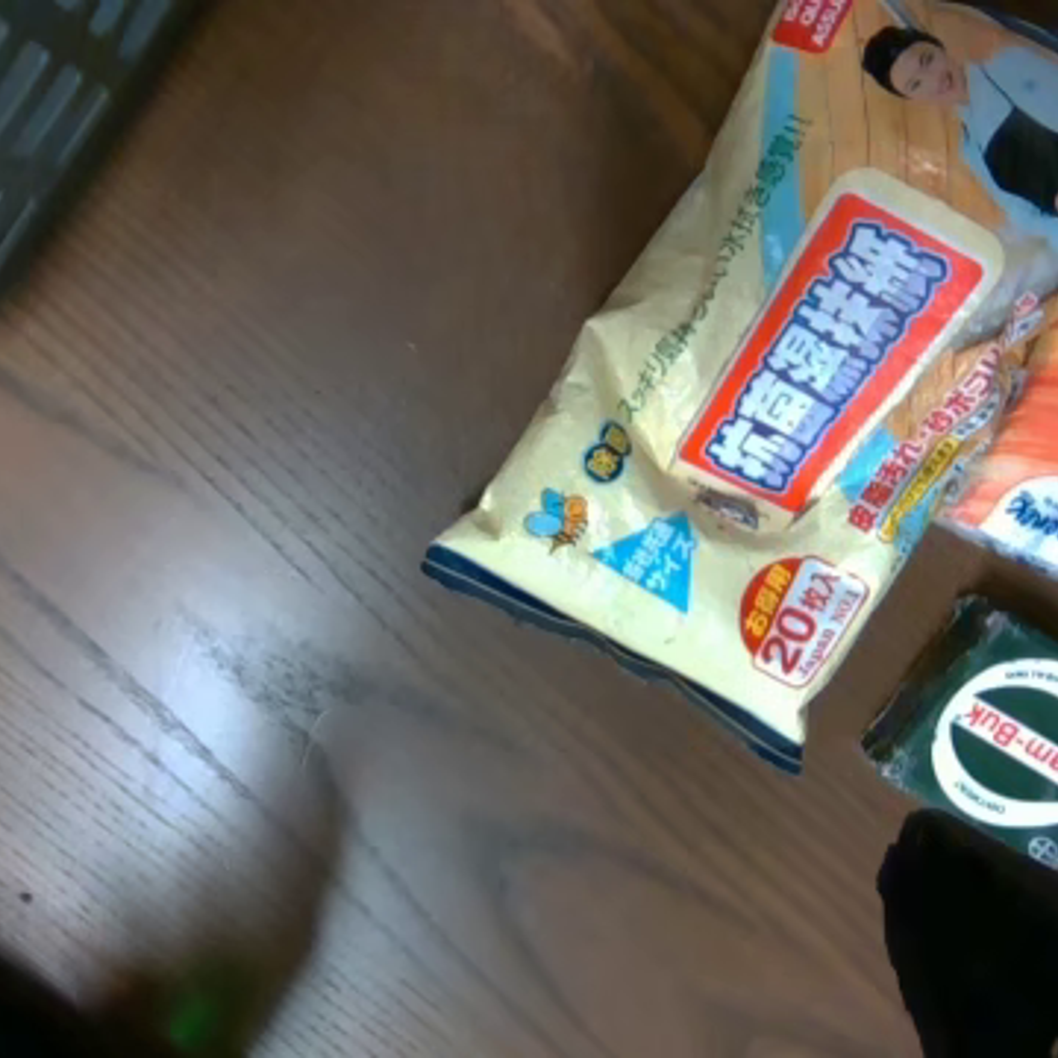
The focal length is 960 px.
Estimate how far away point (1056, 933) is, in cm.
6.8
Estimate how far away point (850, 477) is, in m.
0.274
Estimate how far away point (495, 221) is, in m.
0.301
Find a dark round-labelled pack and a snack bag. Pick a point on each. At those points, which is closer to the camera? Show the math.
Dark round-labelled pack: pixel (1015, 736), depth ~ 28.8 cm
Snack bag: pixel (930, 177), depth ~ 23.9 cm
Comparison: 23.9 < 28.8
Answer: snack bag
